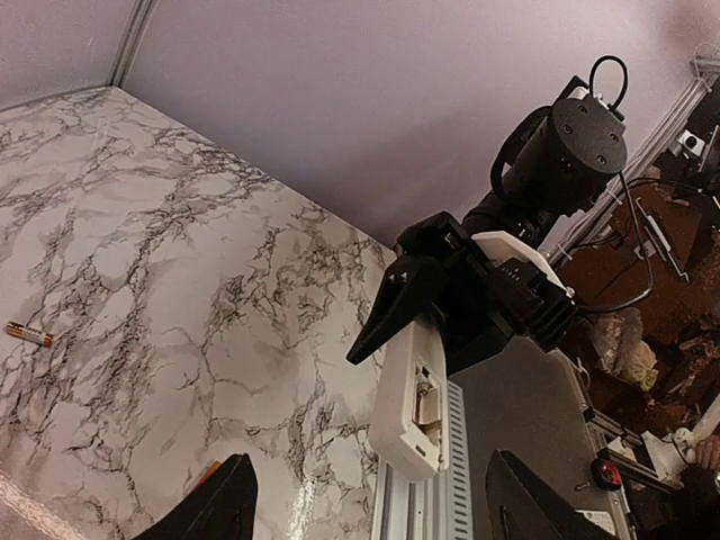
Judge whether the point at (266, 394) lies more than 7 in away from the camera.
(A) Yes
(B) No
(A)
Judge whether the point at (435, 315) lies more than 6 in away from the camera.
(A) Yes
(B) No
(A)
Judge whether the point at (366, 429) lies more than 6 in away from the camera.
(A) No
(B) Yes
(B)
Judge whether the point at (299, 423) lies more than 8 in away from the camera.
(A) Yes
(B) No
(A)
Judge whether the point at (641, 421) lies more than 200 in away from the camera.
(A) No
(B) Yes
(A)
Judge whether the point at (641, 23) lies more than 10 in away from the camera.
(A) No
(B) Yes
(B)
